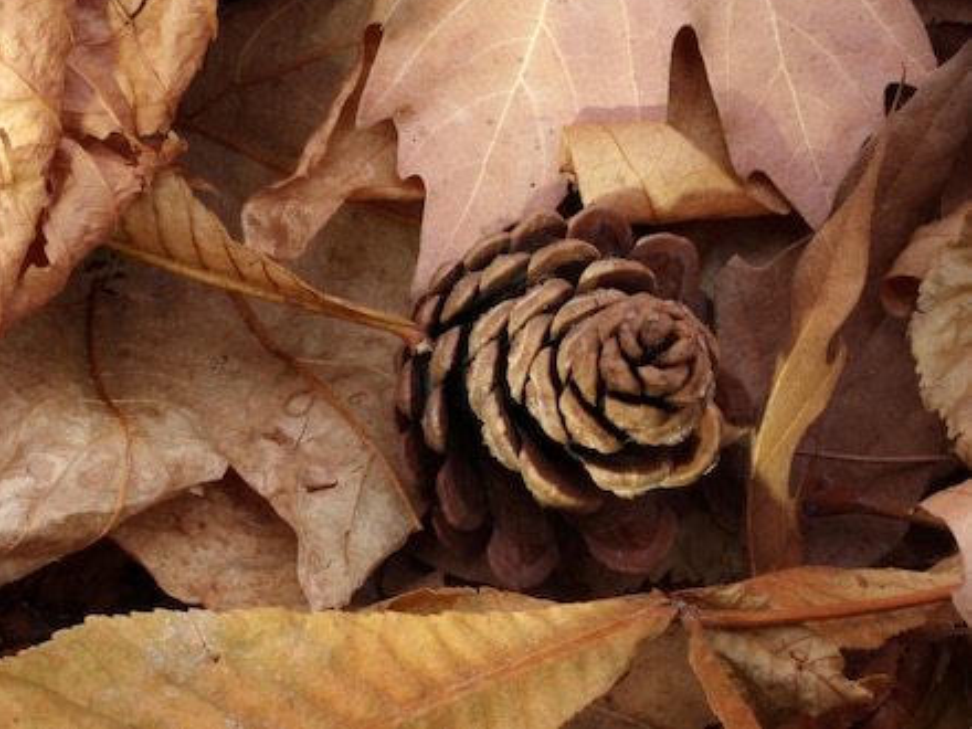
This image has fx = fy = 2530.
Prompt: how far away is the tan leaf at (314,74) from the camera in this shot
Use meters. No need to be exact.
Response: Estimated at 0.43m.

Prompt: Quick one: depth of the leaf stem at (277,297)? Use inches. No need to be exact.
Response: The leaf stem at (277,297) sits about 16in away.

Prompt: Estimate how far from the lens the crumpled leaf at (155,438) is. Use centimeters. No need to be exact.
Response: 40cm or so.

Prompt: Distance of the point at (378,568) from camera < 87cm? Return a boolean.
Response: true

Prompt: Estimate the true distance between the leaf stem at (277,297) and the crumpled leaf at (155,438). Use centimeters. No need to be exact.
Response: Best guess: 3cm.

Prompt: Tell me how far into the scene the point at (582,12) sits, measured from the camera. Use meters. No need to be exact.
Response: About 0.41m.

